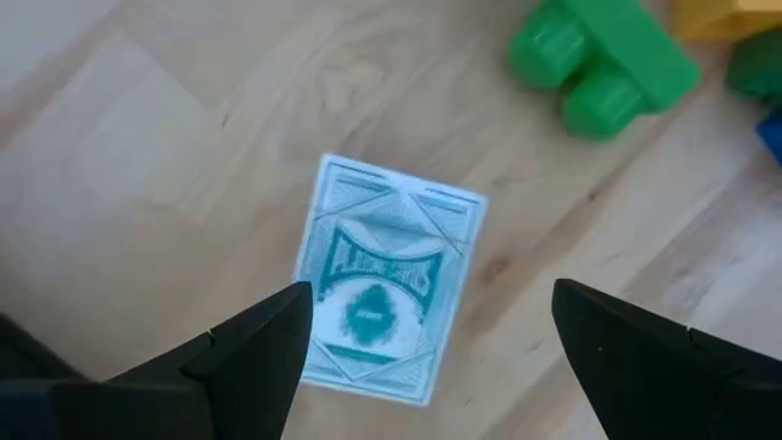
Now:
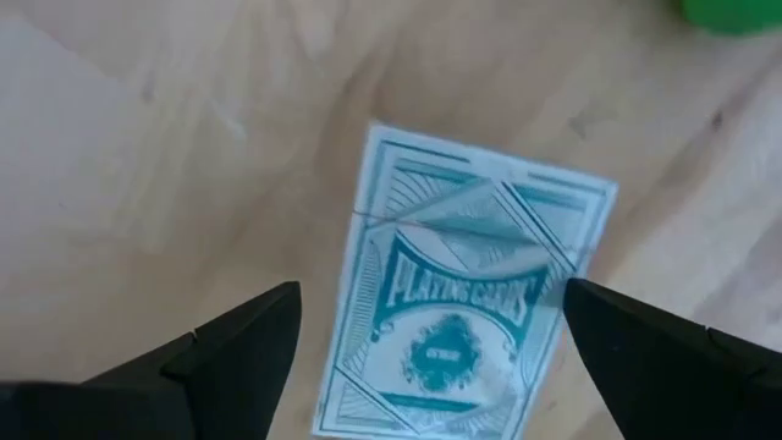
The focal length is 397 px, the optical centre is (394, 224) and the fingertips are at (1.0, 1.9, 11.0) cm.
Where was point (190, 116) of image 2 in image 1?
[246, 142]
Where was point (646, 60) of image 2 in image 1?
[544, 148]
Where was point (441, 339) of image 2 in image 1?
[368, 303]
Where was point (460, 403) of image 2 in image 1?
[382, 357]
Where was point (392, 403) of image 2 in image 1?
[333, 354]
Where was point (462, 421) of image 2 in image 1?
[385, 371]
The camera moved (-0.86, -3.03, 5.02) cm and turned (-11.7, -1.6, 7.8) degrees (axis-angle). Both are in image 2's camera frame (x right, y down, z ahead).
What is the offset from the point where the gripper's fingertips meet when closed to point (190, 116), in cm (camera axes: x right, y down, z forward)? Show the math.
In image 1: (246, 142)
Lens distortion: small
Corrected for the turn = (246, 142) rotated by (11.7, 1.6, -7.8) degrees = (234, 76)
Disparity in x = 234 − 190 = 44 px
Pixels from centre = 234 − 394 = -160 px
Depth = (focal length × move right − pixels from centre × move ahead) / disparity = (397 × (-0.86) − (-160) × 5.02) / 44 = (-341.42 − (-803.2)) / 44 = 461.78 / 44 = 10.5 cm
Right of the camera = (x − centre x) × depth / focal length = (190 − 394) × 10.5 / 397 = -5.4 cm
Down from the camera = (y − centre y) × depth / focal length = (116 − 224) × 10.5 / 397 = -2.9 cm
Offset = (right, down, depth) − fingertips = (-5.4, -2.9, 10.5) − (1.0, 1.9, 11.0) = (-6.4, -4.8, -0.5) cm
Between the fingers? no
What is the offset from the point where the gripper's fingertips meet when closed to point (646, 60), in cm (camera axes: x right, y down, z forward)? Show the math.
In image 1: (544, 148)
Lens distortion: small
Corrected for the turn = (544, 148) rotated by (11.7, 1.6, -7.8) degrees = (549, 35)
Disparity in x = 549 − 646 = -97 px
Pixels from centre = 549 − 394 = 155 px
Depth = (focal length × move right − pixels from centre × move ahead) / disparity = (397 × (-0.86) − 155 × 5.02) / (-97) = (-341.42 − 778.1) / (-97) = -1119.52 / (-97) = 11.5 cm
Right of the camera = (x − centre x) × depth / focal length = (646 − 394) × 11.5 / 397 = 7.3 cm
Down from the camera = (y − centre y) × depth / focal length = (60 − 224) × 11.5 / 397 = -4.8 cm
Offset = (right, down, depth) − fingertips = (7.3, -4.8, 11.5) − (1.0, 1.9, 11.0) = (6.3, -6.7, 0.5) cm
Between the fingers? no
